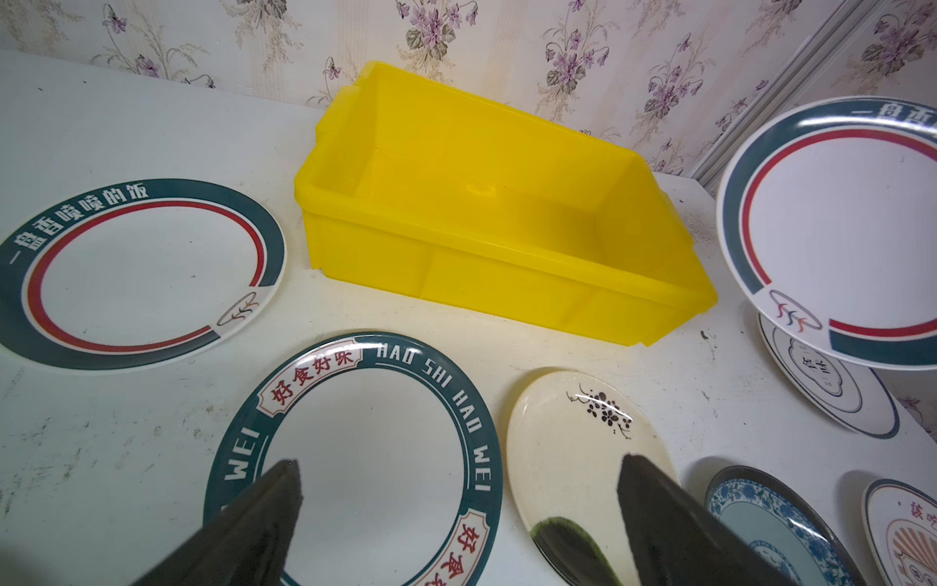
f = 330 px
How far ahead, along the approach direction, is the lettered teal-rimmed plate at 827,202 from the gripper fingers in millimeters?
183 mm.
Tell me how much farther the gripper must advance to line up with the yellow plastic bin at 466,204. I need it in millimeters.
364 mm.
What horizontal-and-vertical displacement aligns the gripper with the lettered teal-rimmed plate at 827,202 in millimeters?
278 mm right, then 31 mm up.
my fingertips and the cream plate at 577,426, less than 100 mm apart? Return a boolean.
False
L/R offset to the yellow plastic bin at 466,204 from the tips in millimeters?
11 mm right.
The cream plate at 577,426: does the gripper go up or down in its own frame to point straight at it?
Down.
